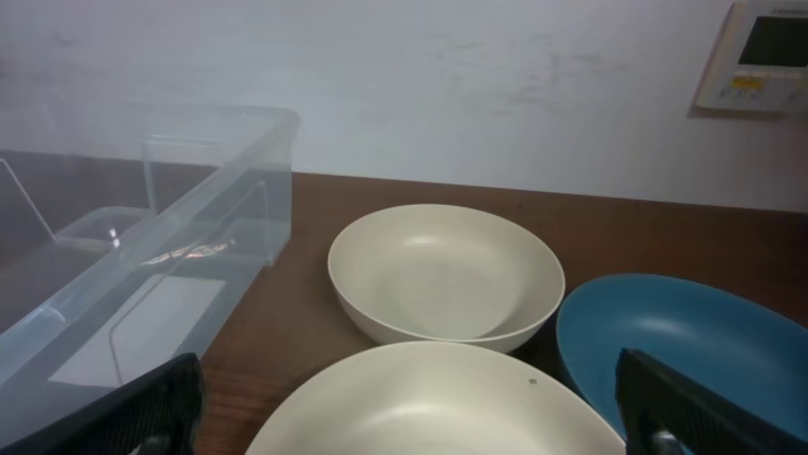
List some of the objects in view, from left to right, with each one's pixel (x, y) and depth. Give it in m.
- clear plastic container: [129, 321], 0.221 m
- white bowl: [412, 272], 0.415 m
- white bowl: [412, 398], 0.272 m
- blue bowl: [755, 358], 0.312 m
- white wall thermostat: [759, 62], 0.491 m

